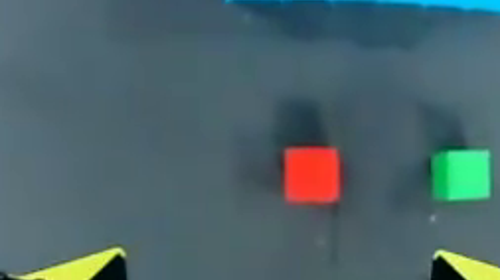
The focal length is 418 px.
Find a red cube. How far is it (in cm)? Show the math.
Position in the image: (315, 175)
Edges: (312, 146), (312, 204)
Size in pixels = 204 − 146 = 58 px
Physical size ≈ 3.3 cm
Distance = focal length × physical size / size in pixels = 418 × 3.3 / 58 = 23.8 cm
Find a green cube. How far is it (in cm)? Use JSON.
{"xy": [459, 175], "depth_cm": 24.0}
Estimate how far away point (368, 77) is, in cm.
27.9
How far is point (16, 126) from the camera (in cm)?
26.5
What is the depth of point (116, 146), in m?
0.27
